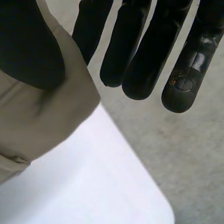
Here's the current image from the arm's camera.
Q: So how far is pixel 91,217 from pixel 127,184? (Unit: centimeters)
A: Measured point to point, pixel 91,217 and pixel 127,184 are 18.4 cm apart.
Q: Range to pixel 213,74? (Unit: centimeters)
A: The camera sees pixel 213,74 at a depth of 64.0 cm.
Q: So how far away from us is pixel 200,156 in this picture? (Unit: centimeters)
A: The distance from the camera to pixel 200,156 is 70.2 cm.
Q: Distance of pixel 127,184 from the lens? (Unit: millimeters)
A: Seen from the camera, pixel 127,184 lies at a depth of 639 mm.
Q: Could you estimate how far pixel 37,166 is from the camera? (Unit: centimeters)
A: The camera sees pixel 37,166 at a depth of 44.0 cm.
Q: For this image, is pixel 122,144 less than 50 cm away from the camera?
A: No
